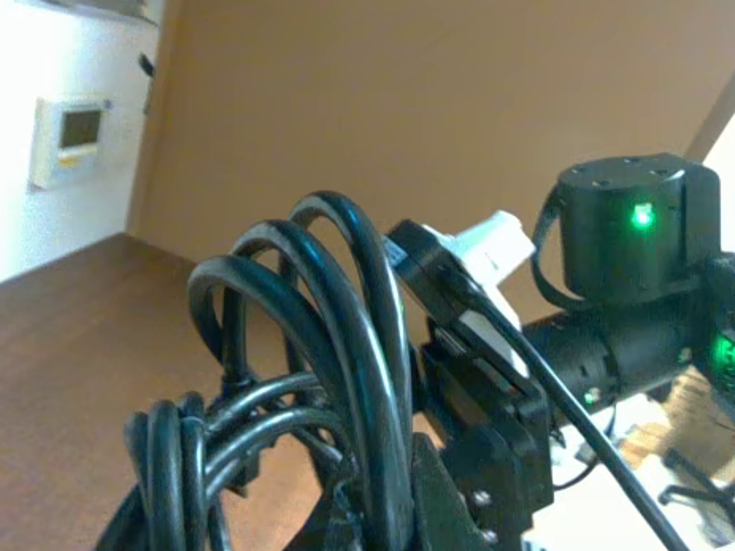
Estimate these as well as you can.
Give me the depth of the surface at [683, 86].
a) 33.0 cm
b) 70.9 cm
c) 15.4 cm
b)

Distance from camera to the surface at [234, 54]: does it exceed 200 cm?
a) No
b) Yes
a)

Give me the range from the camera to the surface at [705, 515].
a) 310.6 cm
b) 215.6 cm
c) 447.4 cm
b)

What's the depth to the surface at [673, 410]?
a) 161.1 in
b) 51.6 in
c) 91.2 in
c)

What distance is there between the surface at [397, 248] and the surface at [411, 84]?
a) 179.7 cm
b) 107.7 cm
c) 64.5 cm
c)

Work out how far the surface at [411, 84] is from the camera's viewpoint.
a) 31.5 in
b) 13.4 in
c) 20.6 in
a)

